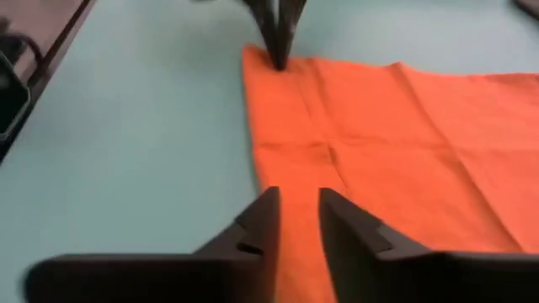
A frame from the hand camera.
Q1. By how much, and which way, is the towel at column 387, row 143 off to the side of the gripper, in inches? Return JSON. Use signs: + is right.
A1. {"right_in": 3.2}

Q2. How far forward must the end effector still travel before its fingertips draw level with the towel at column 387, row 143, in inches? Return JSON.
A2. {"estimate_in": 4.5}

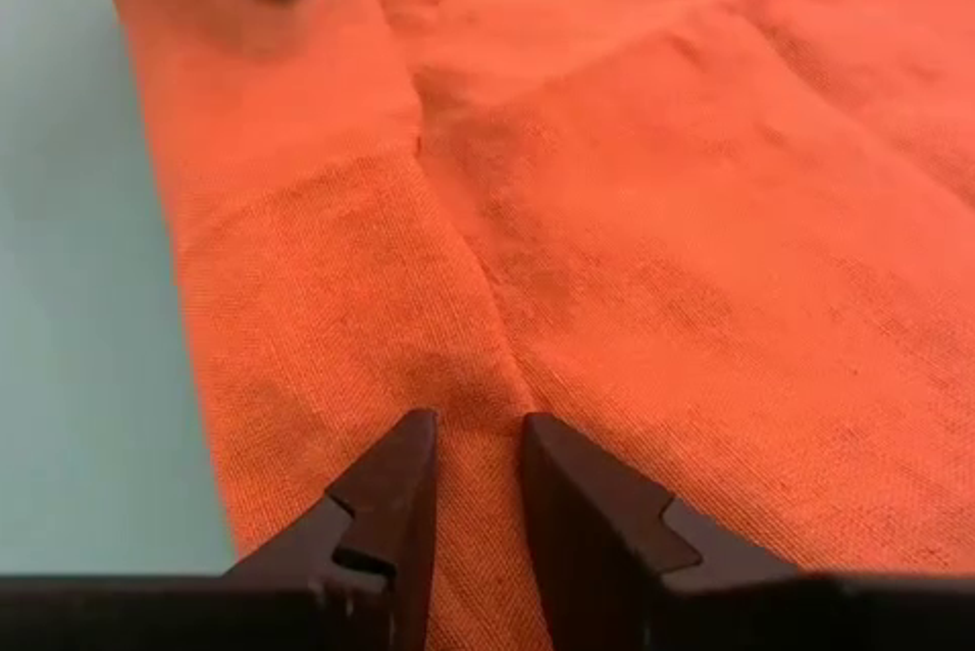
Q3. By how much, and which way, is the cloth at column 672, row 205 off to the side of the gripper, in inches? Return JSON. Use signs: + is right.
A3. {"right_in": 1.7}

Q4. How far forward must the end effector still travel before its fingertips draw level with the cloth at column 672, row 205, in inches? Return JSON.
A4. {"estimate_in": 1.8}

